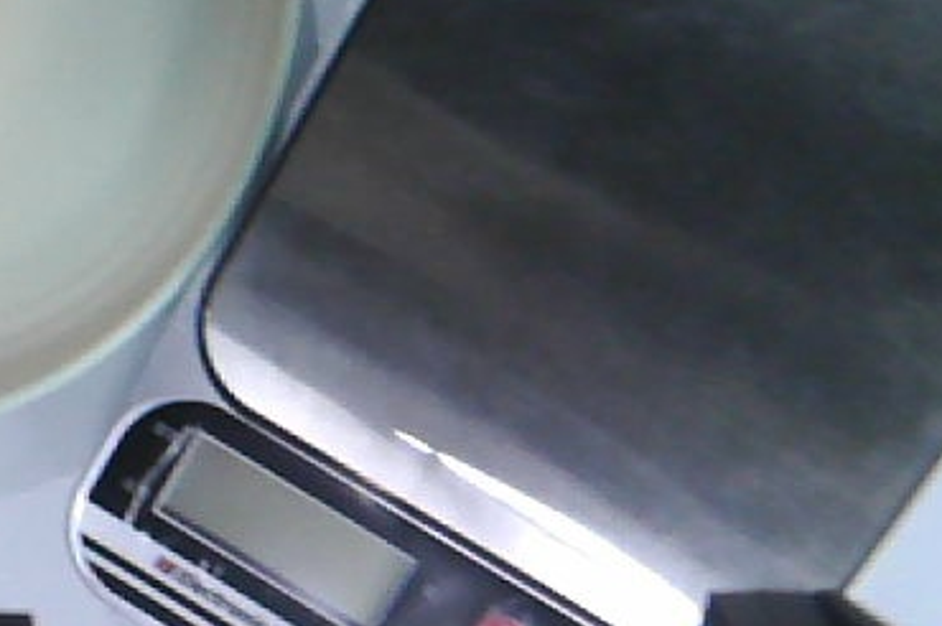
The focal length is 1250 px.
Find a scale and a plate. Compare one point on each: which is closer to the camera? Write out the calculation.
Scale: at (698, 161), depth ≈ 23.3 cm
Plate: at (95, 128), depth ≈ 27.7 cm
Depths: 23.3 < 27.7
Closer: scale
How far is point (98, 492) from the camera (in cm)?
27.0
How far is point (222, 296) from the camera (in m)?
0.247
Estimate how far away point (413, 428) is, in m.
0.246
